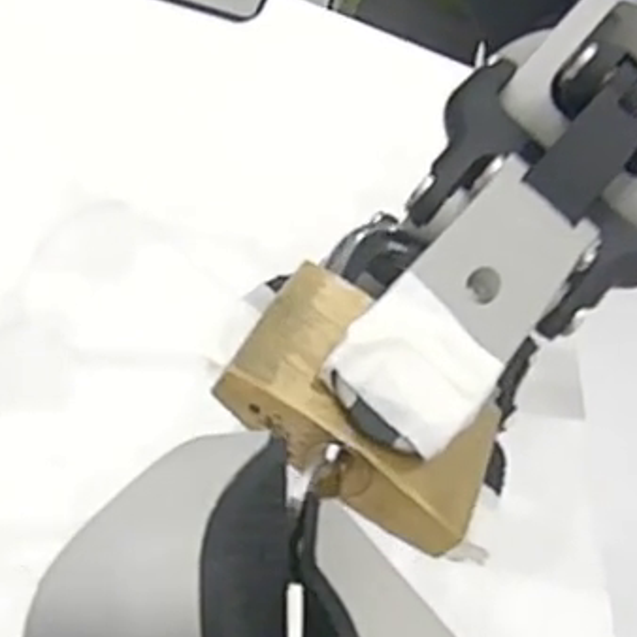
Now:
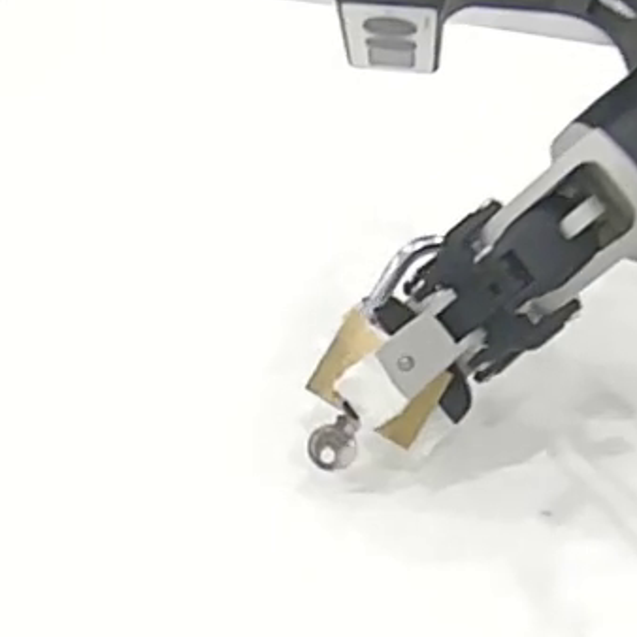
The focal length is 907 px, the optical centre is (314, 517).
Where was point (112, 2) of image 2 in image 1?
out of view
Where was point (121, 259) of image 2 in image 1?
out of view
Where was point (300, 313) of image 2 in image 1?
out of view
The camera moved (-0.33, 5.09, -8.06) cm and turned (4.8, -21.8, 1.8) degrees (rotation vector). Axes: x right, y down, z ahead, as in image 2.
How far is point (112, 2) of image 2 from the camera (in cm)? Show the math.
In image 1: out of view, so can't triangulate
Depth ≈ 64.0 cm
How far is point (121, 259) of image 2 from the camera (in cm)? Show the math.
In image 1: out of view, so can't triangulate
Depth ≈ 45.1 cm
